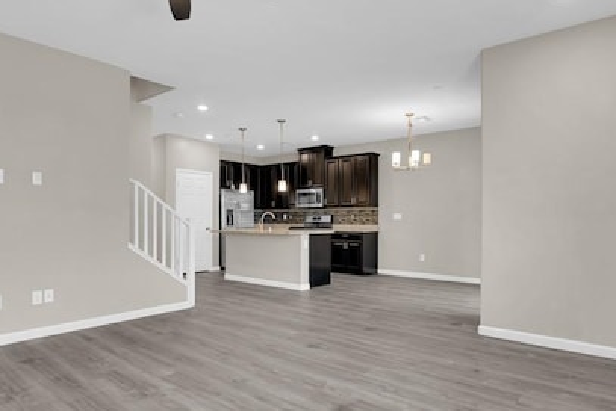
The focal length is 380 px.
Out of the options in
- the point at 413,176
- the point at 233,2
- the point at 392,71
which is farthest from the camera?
the point at 413,176

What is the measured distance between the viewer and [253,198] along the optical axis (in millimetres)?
9413

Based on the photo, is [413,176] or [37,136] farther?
[413,176]

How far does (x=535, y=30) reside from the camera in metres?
3.37

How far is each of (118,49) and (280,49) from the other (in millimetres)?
1563

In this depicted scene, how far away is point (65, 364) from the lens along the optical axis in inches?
110

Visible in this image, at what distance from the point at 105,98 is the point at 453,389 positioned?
13.8 feet

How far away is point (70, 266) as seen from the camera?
370 centimetres

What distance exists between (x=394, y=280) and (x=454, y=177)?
219 cm

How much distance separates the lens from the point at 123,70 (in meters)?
4.17

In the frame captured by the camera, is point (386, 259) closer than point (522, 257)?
No

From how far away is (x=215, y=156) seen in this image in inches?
323

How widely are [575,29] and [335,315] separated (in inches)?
139

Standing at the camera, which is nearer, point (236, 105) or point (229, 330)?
point (229, 330)

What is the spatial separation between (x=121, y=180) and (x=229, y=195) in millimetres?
4594

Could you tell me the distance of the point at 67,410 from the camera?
6.95 ft

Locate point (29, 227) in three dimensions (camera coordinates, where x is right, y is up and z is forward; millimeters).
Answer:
(-2572, -211, 3453)

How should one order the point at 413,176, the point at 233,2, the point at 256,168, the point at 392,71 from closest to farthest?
the point at 233,2, the point at 392,71, the point at 413,176, the point at 256,168

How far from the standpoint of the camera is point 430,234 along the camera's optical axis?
7.26 meters

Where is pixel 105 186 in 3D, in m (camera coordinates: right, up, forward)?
(-2.16, 0.19, 4.01)

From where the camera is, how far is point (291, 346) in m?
3.26

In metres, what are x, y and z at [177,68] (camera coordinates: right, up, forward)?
(-1.41, 1.47, 4.16)

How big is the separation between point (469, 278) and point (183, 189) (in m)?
5.67
